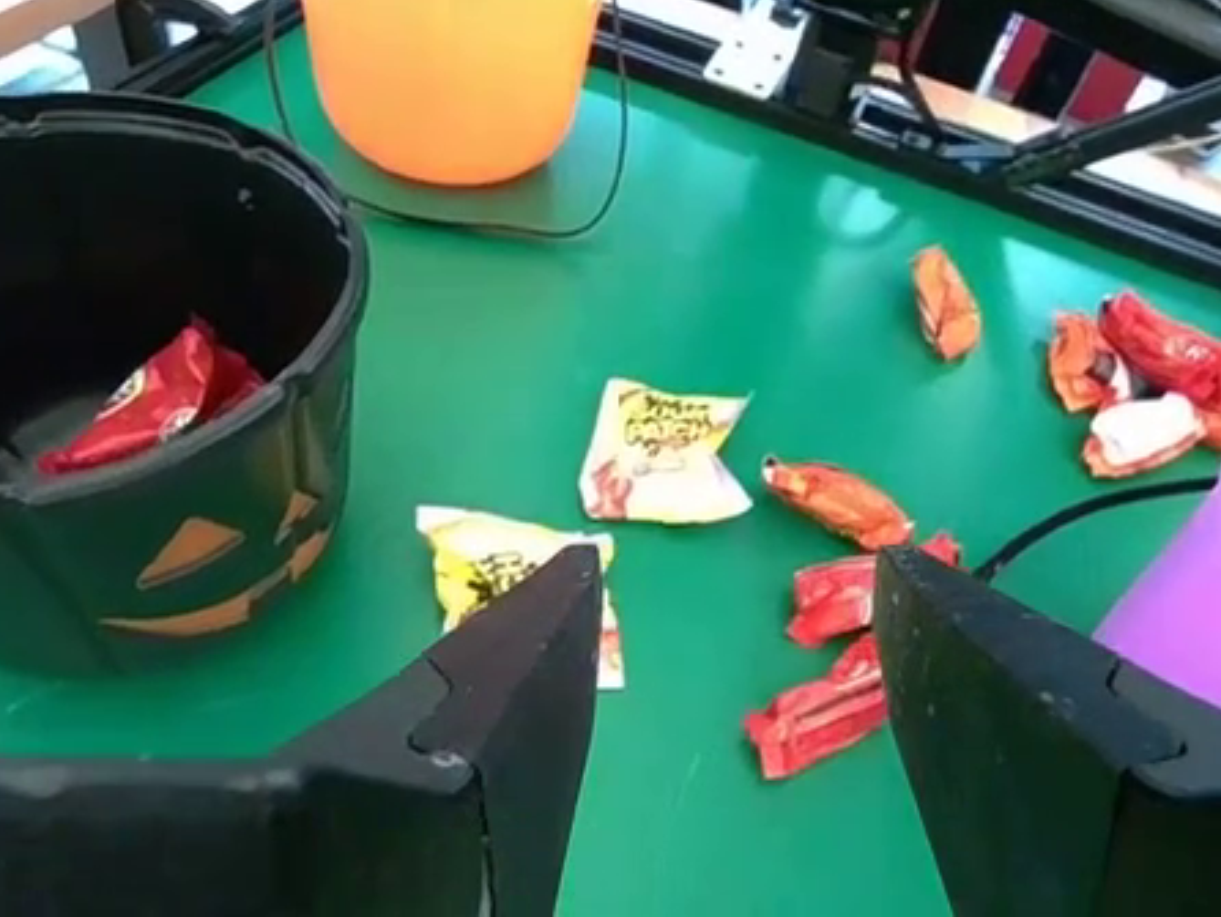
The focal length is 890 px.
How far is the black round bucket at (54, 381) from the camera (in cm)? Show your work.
True size ~ 19.1 cm
Edge pixels: (54, 97), (54, 672)
Apparent size = 672 - 97 = 575 px
Distance = focal length * true size / apparent size = 890 * 19.1 / 575 = 29.6 cm
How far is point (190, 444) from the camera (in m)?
0.21
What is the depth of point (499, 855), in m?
0.06
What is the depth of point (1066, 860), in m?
0.06
